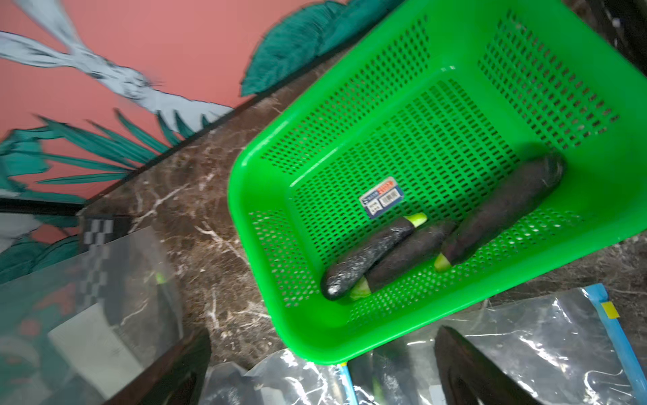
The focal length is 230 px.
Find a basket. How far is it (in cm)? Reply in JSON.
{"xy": [267, 245], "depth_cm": 30.2}
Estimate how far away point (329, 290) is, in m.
0.29
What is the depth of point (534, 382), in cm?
24.6
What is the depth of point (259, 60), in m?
0.39
